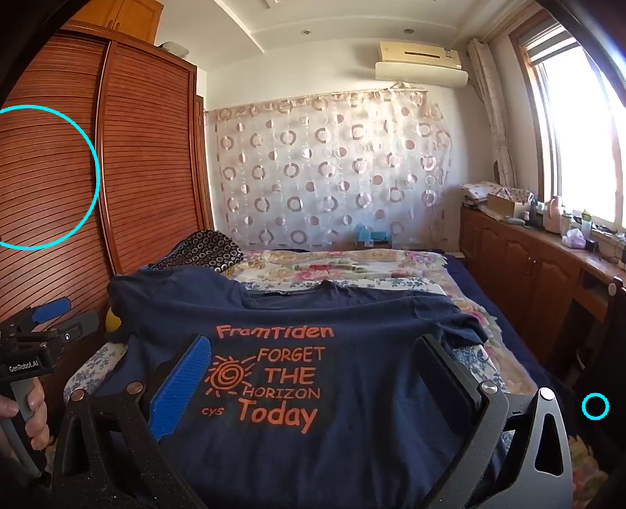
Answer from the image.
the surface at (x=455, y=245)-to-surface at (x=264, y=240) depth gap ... 0.37 meters
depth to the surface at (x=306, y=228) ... 2.30 meters
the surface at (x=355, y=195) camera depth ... 2.11 meters
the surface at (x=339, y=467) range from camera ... 0.19 meters
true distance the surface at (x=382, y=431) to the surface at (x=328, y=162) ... 2.13 meters
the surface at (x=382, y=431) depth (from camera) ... 0.22 meters
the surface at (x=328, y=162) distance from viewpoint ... 2.04 meters
